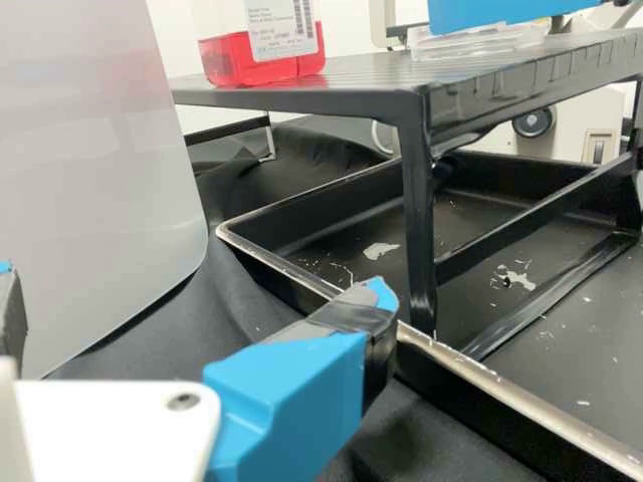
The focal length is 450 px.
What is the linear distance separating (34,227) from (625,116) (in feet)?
1.689

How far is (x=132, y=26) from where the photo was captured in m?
0.302

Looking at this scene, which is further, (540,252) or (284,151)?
(284,151)

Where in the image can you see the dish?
(472, 40)

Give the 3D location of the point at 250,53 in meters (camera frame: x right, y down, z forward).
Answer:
(-0.044, -0.122, 0.291)

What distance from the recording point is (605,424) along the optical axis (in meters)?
0.203

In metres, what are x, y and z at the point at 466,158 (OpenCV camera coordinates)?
(0.151, -0.087, 0.463)

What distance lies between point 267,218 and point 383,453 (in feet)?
0.740

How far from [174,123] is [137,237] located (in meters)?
0.090

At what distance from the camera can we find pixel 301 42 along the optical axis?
30.3 centimetres

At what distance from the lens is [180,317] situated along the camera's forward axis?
0.323 meters

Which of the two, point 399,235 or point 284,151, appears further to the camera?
point 284,151

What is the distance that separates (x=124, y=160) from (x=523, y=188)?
345 millimetres

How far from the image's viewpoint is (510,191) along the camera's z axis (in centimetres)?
43.6

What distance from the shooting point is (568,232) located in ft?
1.204

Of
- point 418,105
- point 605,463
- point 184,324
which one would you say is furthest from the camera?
point 184,324

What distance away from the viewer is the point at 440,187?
0.492 m

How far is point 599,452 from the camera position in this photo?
0.471 ft
